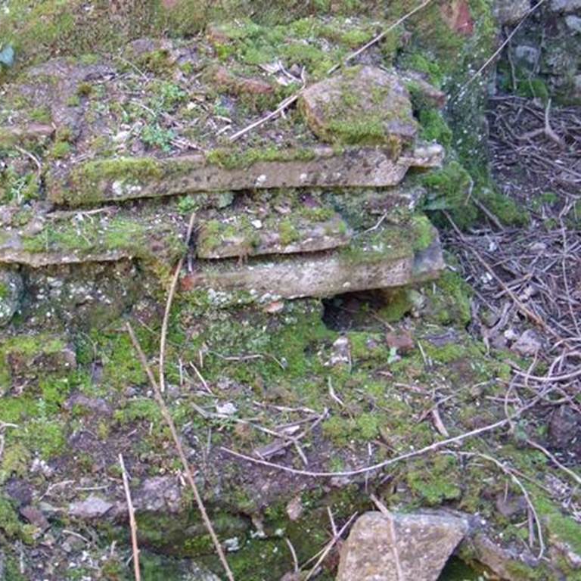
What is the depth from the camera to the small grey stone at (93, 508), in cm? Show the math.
Edge pixels: (67, 510), (114, 504)
True span parallel to the image plane: about 14.4 cm
Span in pixels = sqrt((114 - 67)^2 + (510 - 504)^2) = 47 px
Focal length: about 980 px
Distance = focal length * true span / span in pixels = 980 * 14.4 / 47 = 300.3 cm
